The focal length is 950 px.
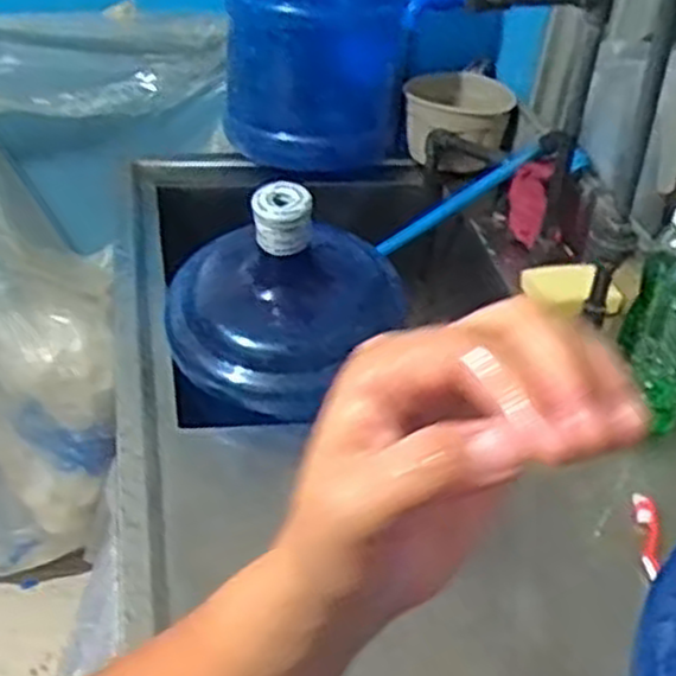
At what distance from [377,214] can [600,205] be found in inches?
13.75

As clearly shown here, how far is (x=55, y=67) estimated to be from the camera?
144.3 cm

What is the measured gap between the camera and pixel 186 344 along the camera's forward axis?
0.954 metres

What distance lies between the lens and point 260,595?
317 mm

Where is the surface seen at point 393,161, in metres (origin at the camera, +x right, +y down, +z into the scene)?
(0.083, -0.265, 1.430)

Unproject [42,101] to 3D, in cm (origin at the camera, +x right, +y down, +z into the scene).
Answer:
(-45.7, -36.5, 145.3)

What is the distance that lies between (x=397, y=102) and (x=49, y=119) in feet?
1.801

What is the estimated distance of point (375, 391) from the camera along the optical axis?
10.87 inches

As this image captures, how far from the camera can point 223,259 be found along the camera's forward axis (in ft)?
3.346

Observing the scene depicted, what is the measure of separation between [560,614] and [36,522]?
1.083m

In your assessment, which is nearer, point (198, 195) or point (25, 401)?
point (198, 195)

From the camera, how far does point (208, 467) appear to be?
97.4 cm

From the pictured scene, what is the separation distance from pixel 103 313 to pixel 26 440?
25.4cm

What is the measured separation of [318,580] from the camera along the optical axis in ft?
0.939

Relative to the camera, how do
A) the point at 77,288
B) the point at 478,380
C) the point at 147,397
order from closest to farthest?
the point at 478,380, the point at 147,397, the point at 77,288

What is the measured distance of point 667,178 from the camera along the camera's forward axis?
119.6cm

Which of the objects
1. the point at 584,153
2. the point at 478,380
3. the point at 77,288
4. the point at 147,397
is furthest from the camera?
the point at 77,288

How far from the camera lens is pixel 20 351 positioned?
4.930ft

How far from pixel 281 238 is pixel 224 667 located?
2.074 ft

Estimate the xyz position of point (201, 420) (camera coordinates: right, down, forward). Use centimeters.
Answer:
(-13.5, 8.1, 94.0)

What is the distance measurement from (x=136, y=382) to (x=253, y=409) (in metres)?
0.142

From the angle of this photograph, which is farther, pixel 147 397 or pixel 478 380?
pixel 147 397

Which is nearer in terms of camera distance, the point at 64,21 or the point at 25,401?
the point at 64,21
